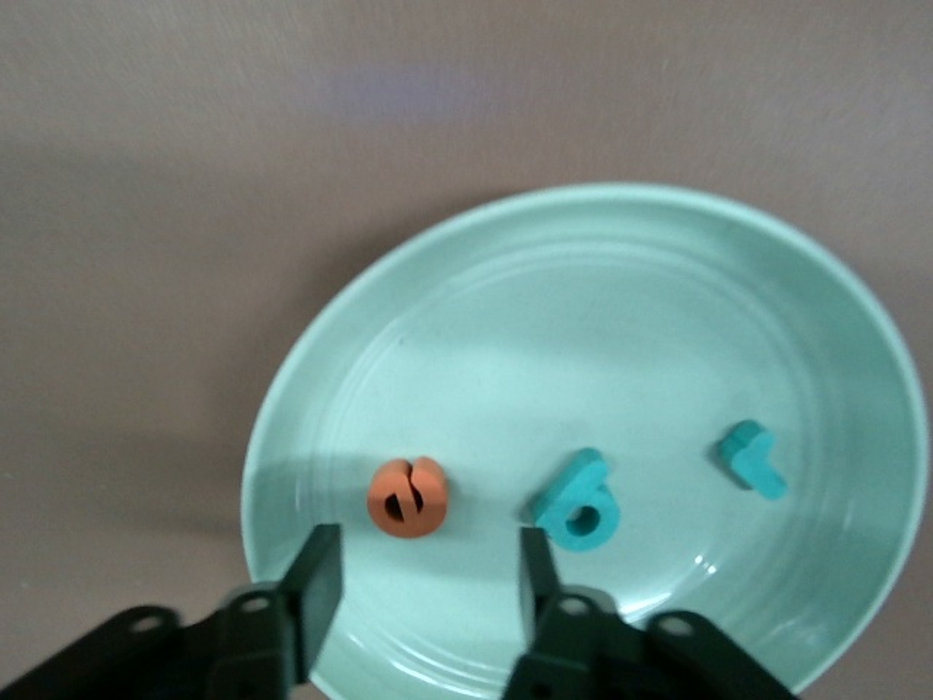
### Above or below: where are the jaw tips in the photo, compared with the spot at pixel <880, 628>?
In the photo, the jaw tips are above the spot at pixel <880, 628>.

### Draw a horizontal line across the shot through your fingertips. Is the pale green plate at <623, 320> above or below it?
In the shot, the pale green plate at <623, 320> is above the fingertips.

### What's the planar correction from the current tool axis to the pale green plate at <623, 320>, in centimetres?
The gripper should go 5.6 cm to the right and 6.8 cm up.

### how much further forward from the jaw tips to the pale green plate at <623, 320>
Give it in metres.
Around 0.010 m to go.

